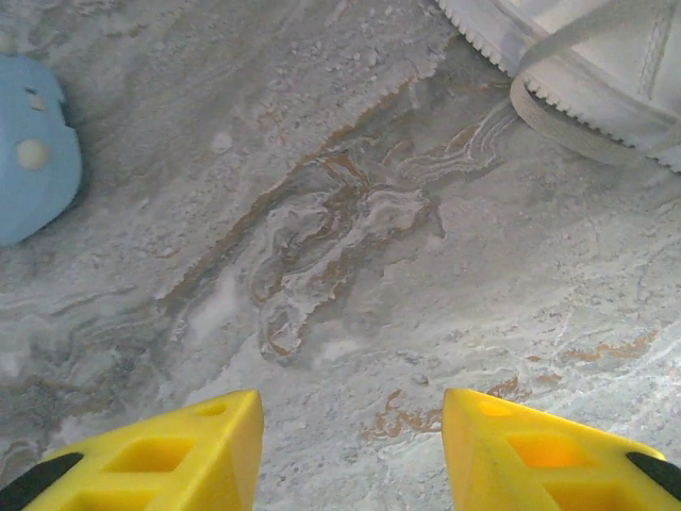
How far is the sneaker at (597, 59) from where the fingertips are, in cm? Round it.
14

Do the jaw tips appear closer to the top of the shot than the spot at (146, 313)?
no

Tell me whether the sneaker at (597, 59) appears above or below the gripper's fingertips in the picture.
above

